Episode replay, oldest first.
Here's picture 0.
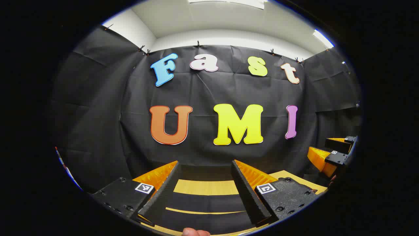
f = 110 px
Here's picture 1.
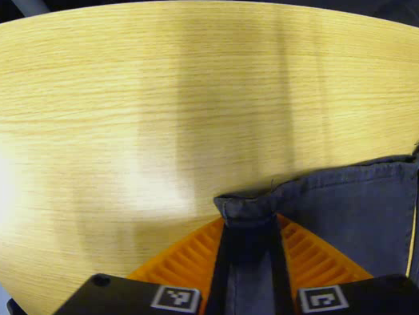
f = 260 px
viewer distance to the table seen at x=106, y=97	14.3 cm
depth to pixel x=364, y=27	16.7 cm
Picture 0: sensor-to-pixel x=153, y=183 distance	7.6 cm
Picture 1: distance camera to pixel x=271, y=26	15.7 cm
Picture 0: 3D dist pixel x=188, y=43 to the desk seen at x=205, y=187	147.9 cm
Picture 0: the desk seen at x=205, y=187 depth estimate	56.6 cm
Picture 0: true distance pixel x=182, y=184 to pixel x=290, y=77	135.7 cm
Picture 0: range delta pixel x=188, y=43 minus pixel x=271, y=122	19.6 cm
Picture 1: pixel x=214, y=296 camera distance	8.1 cm
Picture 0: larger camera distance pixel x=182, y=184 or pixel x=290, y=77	pixel x=290, y=77
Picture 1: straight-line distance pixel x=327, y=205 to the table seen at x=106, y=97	16.3 cm
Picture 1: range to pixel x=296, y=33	15.9 cm
